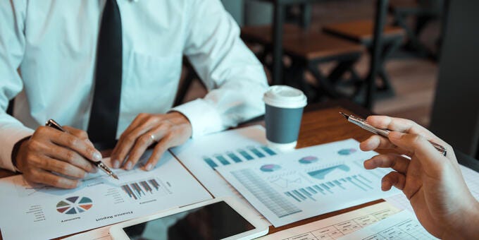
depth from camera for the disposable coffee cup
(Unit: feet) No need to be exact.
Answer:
about 4 feet
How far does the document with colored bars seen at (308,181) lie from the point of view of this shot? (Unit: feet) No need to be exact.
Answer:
about 4 feet
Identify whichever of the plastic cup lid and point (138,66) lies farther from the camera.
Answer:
point (138,66)
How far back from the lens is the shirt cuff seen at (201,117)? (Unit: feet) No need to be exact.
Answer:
about 5 feet
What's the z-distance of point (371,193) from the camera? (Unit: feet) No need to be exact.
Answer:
about 4 feet
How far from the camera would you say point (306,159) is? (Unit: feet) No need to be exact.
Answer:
about 4 feet
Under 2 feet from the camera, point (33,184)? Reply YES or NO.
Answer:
NO
